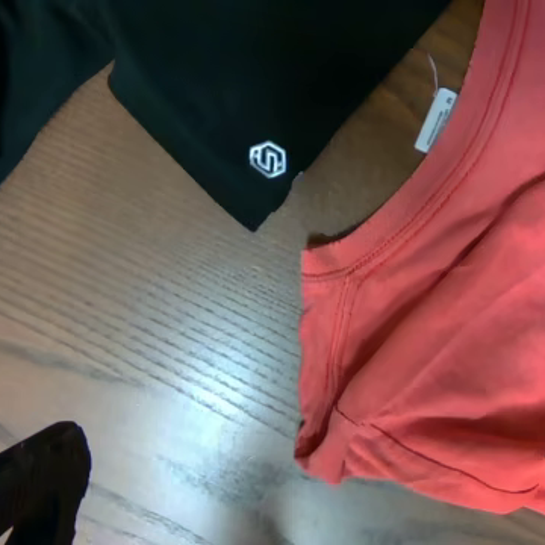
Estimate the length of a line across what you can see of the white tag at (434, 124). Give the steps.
True span ≈ 3.3 cm
Endpoints: (423, 152), (449, 91)
Apparent span = √((449 - 423)² + (152 - 91)²) = 66 px
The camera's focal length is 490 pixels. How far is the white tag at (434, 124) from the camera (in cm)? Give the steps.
Distance = focal length × true span / apparent span = 490 × 3.3 / 66 = 24.5 cm
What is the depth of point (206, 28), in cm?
22.8
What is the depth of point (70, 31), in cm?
22.7
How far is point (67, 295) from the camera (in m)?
0.26
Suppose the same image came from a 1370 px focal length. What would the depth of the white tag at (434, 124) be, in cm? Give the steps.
Distance = focal length × true span / apparent span = 1370 × 3.3 / 66 = 68.5 cm
